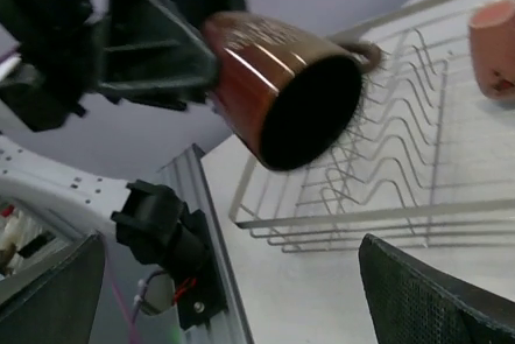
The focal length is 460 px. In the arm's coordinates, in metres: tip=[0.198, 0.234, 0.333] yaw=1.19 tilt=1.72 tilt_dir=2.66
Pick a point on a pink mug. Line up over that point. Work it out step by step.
Pink mug: pixel (509, 62)
Going straight down, the gripper lands: below the image
Error right in the image ≈ 0.172 m
Error up in the image ≈ 0.319 m
Image right, in the arm's axes = (cos(yaw), sin(yaw)) = (cos(1.19), sin(1.19)) = (0.372, 0.928)
Image up, in the arm's axes = (-sin(yaw), cos(yaw)) = (-0.928, 0.372)
Move = error right × image right + error up × image up = 0.172 × (0.372, 0.928) + 0.319 × (-0.928, 0.372) = (-0.232, 0.278) m
New position = tip + move = (0.198, 0.234) + (-0.232, 0.278) = (-0.034, 0.512) m
Distance to move = √((-0.232)² + 0.278²) = 0.362 m
Lined up before the move (within 0.02 m)? 0.362 ≥ 0.02, so no
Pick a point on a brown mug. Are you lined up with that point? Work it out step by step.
Brown mug: pixel (289, 74)
Going straight down, the gripper lands: below the image
Error right in the image ≈ 0.029 m
Error up in the image ≈ 0.077 m
Image right, in the arm's axes = (cos(yaw), sin(yaw)) = (cos(1.19), sin(1.19)) = (0.372, 0.928)
Image up, in the arm's axes = (-sin(yaw), cos(yaw)) = (-0.928, 0.372)
Move = error right × image right + error up × image up = 0.029 × (0.372, 0.928) + 0.077 × (-0.928, 0.372) = (-0.061, 0.056) m
New position = tip + move = (0.198, 0.234) + (-0.061, 0.056) = (0.137, 0.290) m
Distance to move = √((-0.061)² + 0.056²) = 0.083 m
Lined up (within 0.02 m)? 0.083 ≥ 0.02, so no
